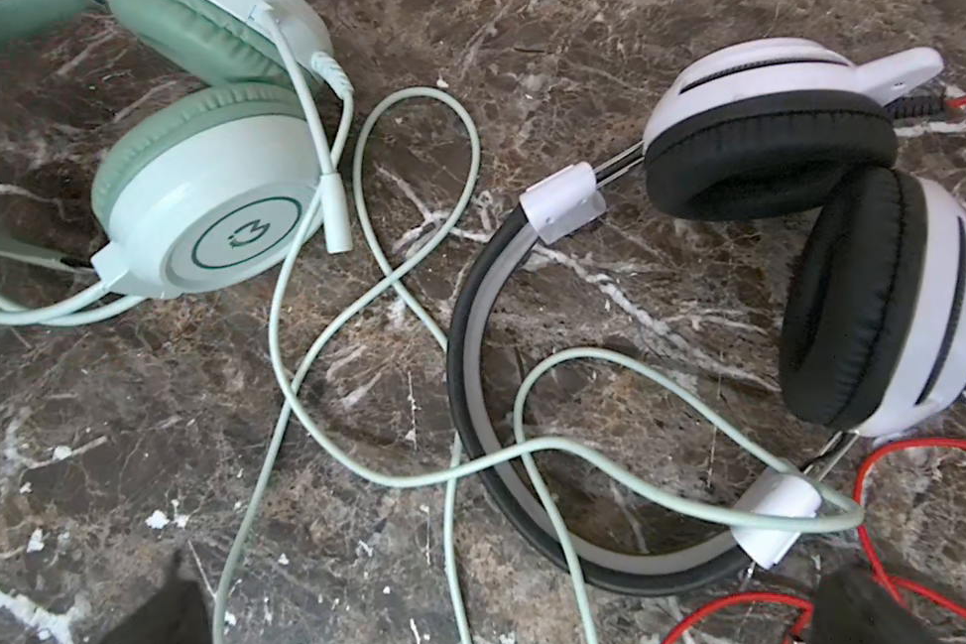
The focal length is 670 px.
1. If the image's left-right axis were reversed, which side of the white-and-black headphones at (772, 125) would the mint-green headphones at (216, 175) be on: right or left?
Right.
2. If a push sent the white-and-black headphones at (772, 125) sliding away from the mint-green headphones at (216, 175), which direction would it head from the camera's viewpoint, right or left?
Right.
